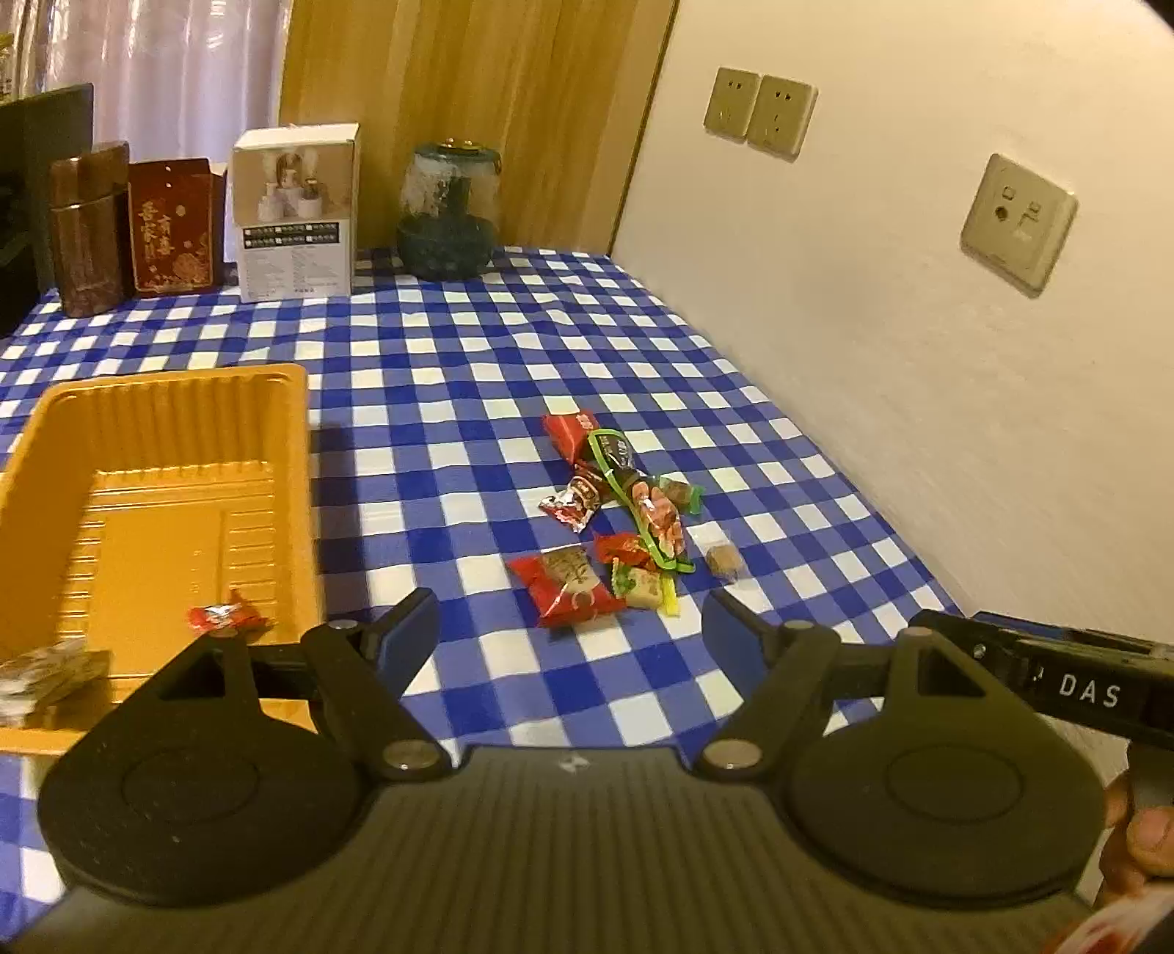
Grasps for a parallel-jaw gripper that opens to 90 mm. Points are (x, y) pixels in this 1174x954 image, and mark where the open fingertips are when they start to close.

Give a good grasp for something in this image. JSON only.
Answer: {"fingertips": [[697, 569], [749, 559]]}

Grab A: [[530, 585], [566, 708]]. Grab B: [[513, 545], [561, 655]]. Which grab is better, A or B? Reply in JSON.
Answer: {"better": "B", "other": "finger_hits_object"}

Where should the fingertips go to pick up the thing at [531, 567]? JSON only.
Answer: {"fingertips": [[542, 541], [591, 660]]}

